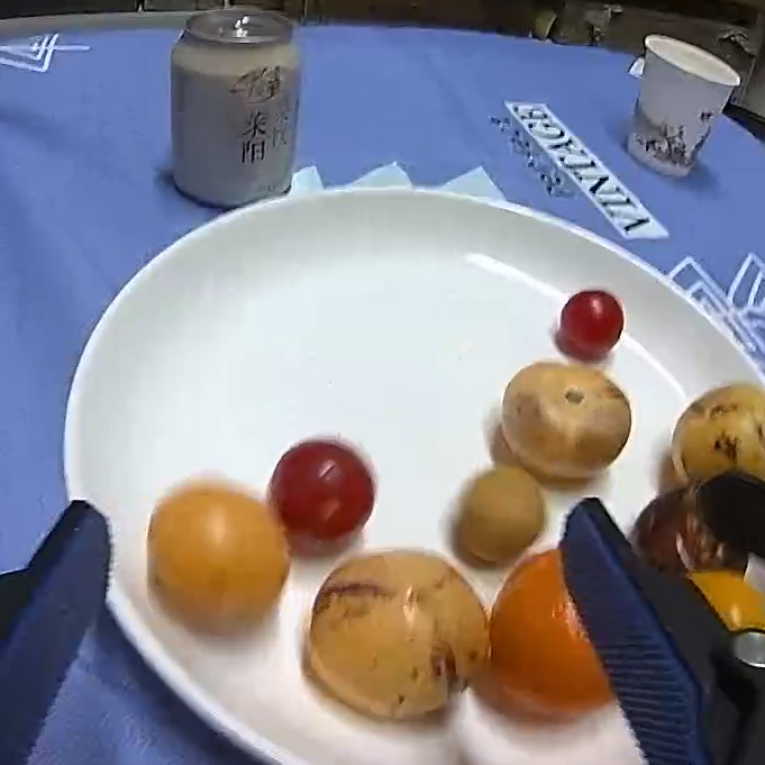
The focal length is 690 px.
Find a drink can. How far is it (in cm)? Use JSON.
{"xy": [234, 107], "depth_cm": 30.5}
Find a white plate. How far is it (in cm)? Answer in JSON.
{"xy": [335, 280], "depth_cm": 28.6}
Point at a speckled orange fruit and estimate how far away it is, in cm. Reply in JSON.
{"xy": [398, 633], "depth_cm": 14.7}
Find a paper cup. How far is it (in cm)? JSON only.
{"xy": [681, 107], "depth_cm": 41.1}
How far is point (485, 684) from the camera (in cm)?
16.8
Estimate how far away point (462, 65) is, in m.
0.54
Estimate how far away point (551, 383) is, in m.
0.22
